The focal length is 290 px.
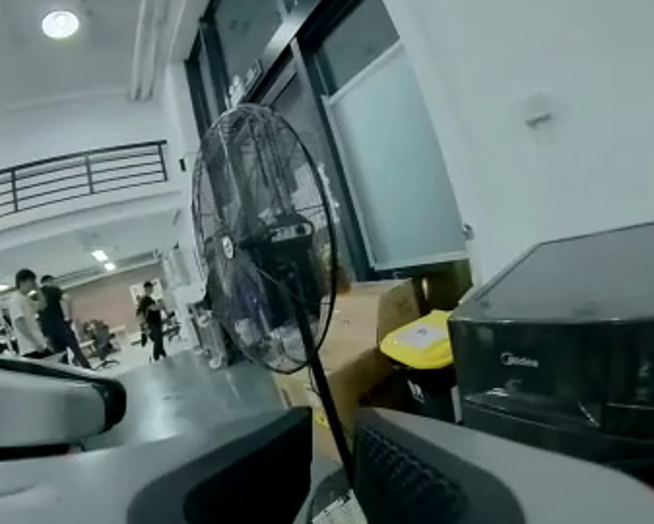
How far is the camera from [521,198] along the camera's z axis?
0.860 m

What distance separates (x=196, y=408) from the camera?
7.207 feet

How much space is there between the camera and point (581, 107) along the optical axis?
62.9cm

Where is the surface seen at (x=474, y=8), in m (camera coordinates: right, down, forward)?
(0.496, -0.868, 0.756)

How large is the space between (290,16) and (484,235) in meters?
2.030

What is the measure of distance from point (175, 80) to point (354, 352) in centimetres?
453.6

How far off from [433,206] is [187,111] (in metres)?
3.881

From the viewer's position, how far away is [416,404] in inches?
42.36

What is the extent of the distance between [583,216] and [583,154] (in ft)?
0.609

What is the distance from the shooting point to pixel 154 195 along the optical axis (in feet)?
14.003

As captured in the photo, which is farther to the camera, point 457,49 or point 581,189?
point 457,49

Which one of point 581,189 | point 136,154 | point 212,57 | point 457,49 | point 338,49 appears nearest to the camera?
point 581,189

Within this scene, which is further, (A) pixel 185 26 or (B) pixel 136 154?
(B) pixel 136 154

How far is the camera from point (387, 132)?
159.4 centimetres

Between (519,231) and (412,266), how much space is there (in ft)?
2.909

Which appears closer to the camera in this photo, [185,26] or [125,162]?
[185,26]

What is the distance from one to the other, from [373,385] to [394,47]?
5.667 feet

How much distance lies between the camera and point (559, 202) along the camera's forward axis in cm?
76.2

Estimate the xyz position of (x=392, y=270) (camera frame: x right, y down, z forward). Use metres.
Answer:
(0.428, 0.056, 1.880)

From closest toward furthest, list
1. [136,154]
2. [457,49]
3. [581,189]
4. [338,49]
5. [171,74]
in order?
[581,189] < [457,49] < [338,49] < [171,74] < [136,154]

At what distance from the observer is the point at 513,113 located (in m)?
0.797

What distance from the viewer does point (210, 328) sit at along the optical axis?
10.339 feet

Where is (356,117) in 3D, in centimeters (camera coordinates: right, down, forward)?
(17.9, -90.9, 173.8)
